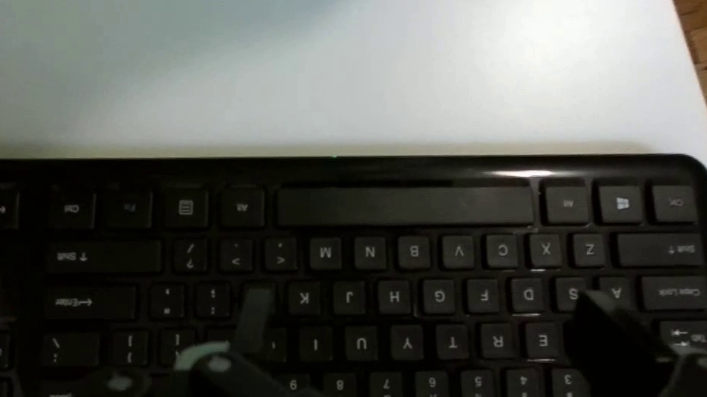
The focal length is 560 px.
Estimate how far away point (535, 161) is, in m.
0.248
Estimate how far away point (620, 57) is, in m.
0.267
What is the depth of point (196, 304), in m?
0.232
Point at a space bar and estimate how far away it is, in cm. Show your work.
Pixel: (477, 204)
Edge pixels: (277, 207), (532, 205)
Span in the image = √((532 - 277)² + (207 - 205)²) = 255 px
Real span ≈ 11.1 cm
Depth = focal length · real span / span in the image = 560 · 11.1 / 255 = 24.4 cm
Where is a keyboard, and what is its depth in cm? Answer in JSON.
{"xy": [24, 272], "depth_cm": 23.4}
